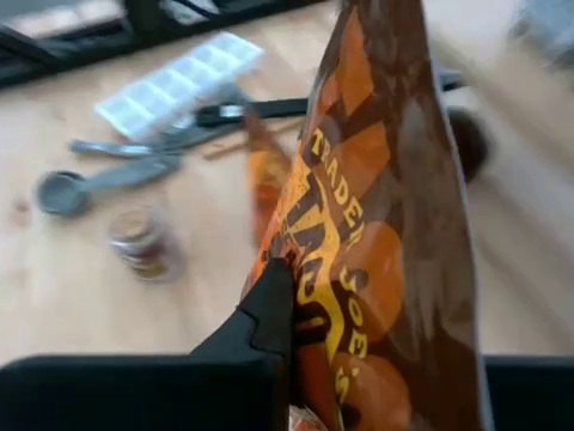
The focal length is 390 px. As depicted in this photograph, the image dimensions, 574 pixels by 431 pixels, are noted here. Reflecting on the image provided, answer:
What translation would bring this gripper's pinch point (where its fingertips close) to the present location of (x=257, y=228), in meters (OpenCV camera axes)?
(-0.029, -0.008, 0.208)

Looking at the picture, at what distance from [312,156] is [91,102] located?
0.430 meters

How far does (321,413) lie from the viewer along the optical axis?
0.073 meters

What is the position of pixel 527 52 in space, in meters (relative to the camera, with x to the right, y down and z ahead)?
(0.125, -0.085, 0.206)

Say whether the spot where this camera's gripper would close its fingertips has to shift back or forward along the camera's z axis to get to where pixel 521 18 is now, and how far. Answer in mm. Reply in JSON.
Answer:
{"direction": "forward", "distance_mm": 101}

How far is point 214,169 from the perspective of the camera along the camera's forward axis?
366 millimetres

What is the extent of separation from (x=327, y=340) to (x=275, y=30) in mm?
512

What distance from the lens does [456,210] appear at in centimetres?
5.2

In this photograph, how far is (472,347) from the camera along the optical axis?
0.045m

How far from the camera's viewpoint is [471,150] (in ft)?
0.974

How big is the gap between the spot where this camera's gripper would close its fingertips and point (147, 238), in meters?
0.189

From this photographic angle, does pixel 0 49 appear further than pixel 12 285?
Yes

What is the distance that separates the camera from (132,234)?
261 mm

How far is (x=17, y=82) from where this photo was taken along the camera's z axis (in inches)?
17.95

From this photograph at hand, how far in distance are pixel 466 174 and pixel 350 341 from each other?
27.4 cm

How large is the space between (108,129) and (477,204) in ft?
1.211

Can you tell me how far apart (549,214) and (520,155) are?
0.066 meters

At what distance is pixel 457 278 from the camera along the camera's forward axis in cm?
4.9

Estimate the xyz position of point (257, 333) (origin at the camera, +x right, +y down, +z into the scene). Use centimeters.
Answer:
(-0.5, 2.0, 6.4)

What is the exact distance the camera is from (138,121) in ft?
1.247

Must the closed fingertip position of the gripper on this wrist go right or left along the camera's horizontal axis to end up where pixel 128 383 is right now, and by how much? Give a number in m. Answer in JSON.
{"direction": "left", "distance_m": 0.019}

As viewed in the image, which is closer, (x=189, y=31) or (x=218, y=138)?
(x=218, y=138)

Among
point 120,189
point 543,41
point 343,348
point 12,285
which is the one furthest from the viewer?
point 120,189

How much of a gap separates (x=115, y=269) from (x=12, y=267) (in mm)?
91

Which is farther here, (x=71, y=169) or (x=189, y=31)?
(x=189, y=31)

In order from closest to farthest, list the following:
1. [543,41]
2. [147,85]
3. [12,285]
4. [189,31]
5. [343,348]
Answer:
1. [343,348]
2. [543,41]
3. [12,285]
4. [147,85]
5. [189,31]

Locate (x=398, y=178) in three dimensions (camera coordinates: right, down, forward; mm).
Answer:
(18, -6, 62)
